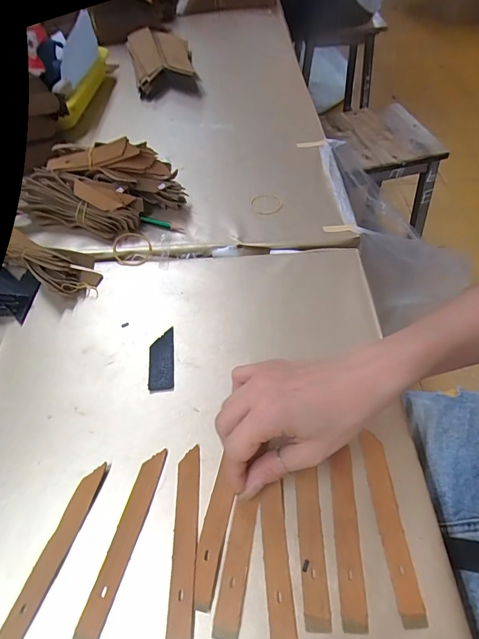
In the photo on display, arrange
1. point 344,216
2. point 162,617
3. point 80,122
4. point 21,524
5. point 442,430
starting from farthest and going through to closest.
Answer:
point 80,122
point 344,216
point 442,430
point 21,524
point 162,617

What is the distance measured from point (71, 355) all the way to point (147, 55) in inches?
24.66

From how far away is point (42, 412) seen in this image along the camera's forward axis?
0.334m

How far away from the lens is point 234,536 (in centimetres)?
27.1

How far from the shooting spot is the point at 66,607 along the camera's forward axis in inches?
9.89

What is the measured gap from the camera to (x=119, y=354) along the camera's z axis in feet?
1.206

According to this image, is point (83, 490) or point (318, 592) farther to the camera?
point (83, 490)

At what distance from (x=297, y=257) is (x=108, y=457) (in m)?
0.276

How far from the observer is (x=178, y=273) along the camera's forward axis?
0.425m

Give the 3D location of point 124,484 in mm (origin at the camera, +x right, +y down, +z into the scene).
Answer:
(-87, 126, 294)

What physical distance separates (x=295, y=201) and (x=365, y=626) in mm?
431

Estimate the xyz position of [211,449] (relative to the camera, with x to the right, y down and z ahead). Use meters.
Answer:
(-0.023, 0.104, 0.311)

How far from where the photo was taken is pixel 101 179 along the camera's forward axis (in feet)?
1.481

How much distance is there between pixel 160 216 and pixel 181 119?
0.257 metres

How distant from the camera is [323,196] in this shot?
50.2cm

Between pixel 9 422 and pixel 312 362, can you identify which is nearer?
pixel 312 362

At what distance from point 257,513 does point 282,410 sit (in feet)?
0.301

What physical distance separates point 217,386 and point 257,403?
10.0 centimetres

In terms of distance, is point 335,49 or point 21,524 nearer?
point 21,524

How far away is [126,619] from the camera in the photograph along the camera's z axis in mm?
247

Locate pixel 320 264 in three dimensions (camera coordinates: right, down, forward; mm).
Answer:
(89, -61, 425)

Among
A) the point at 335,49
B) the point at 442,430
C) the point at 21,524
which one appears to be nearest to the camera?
the point at 21,524

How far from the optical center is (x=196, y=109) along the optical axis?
0.650 meters
